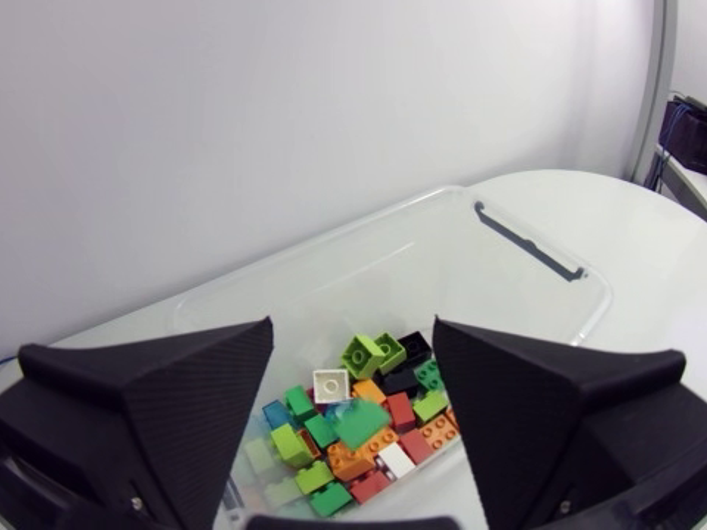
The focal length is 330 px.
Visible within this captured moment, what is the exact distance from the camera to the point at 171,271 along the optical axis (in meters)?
0.455

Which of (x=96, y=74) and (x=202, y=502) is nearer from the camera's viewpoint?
(x=202, y=502)

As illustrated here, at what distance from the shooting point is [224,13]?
0.936 feet

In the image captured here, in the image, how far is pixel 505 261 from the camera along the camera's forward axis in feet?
0.930

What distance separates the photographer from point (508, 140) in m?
0.654

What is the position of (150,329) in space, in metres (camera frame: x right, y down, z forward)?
(-0.295, 0.099, 0.419)

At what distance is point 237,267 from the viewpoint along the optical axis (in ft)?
1.676

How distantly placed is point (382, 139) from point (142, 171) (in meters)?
0.360

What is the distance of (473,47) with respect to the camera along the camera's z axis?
0.468m

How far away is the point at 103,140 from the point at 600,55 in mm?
1203

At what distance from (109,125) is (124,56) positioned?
8.6cm

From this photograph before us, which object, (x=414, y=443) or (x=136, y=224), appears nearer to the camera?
(x=414, y=443)

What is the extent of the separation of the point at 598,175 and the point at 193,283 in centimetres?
93.6

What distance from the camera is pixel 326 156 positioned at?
1.555 feet

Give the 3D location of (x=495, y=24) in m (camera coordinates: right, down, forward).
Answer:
(0.265, -0.436, 0.454)

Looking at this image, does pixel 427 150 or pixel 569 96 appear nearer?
pixel 427 150

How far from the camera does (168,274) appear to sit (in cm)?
45.6
